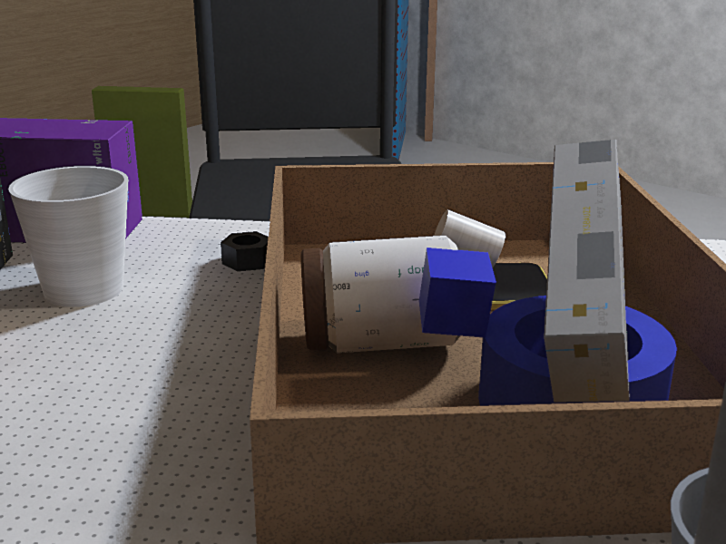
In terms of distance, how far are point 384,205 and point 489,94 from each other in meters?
2.948

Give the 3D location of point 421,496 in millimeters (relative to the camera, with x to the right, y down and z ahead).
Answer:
(29, 109, 433)

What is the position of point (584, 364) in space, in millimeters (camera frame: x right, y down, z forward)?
(114, 48, 456)

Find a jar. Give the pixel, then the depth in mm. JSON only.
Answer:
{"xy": [367, 295], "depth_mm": 572}

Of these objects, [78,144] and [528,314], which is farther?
[78,144]

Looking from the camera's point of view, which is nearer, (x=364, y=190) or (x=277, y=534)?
(x=277, y=534)

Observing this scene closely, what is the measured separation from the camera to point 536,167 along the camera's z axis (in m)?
0.784

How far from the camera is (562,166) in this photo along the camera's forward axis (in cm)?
55.9

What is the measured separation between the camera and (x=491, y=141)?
3.683 meters

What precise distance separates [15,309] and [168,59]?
333.8cm

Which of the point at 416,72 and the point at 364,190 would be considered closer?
the point at 364,190

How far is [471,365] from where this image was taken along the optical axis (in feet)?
1.968

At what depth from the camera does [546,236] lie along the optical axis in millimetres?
811

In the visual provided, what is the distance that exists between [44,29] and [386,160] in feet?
6.527

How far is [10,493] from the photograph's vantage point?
0.477 m

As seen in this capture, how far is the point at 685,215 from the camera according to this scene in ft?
9.789

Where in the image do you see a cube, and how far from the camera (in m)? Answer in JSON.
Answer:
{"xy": [456, 292], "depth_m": 0.520}

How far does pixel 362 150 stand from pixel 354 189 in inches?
115.35

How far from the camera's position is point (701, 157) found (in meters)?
3.152
